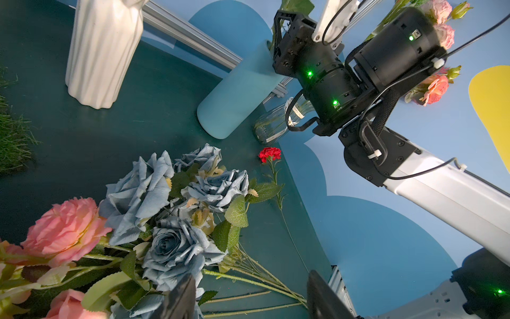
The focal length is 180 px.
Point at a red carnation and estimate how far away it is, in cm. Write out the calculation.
Position in the image: (269, 154)
Opposite edges: (259, 157), (281, 151)
Span in the image = √((281 − 259)² + (157 − 151)²) = 23 px
Physical span ≈ 6.9 cm
Distance = focal length × physical span ÷ span in the image = 180 × 6.9 ÷ 23 = 54.0 cm
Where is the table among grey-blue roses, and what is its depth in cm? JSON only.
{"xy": [179, 143], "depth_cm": 35.4}
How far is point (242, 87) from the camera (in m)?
0.345
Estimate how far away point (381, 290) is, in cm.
58.6
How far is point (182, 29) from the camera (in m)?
0.357
